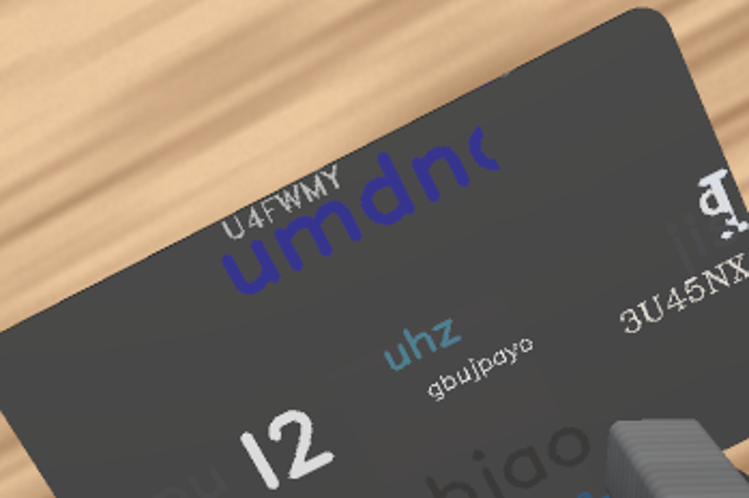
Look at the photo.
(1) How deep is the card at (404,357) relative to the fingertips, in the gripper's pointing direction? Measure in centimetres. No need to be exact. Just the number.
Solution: 2
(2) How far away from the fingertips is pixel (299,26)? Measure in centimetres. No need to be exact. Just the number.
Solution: 5
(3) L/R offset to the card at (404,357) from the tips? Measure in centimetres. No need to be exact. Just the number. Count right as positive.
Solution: 3
